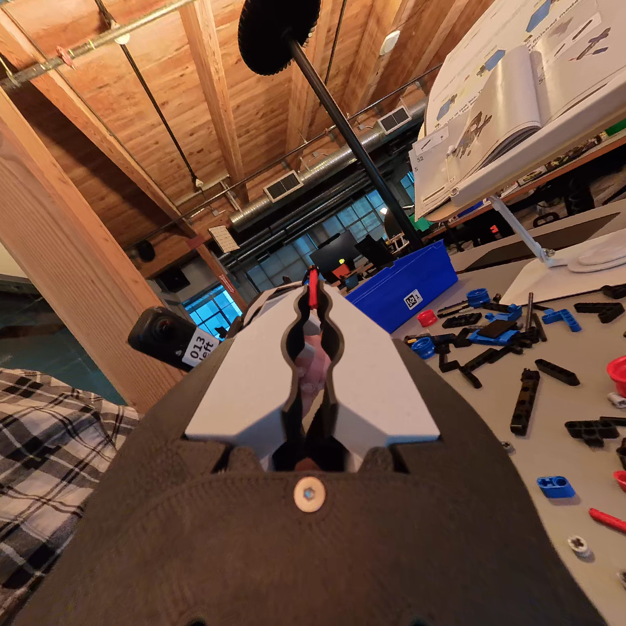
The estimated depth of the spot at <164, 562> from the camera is 0.041 metres.
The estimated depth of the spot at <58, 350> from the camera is 2.969 metres.
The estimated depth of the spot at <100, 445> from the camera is 0.291 metres.
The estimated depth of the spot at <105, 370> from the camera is 0.686 metres.
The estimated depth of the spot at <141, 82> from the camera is 2.562 metres.
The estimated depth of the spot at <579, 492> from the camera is 0.148 metres.
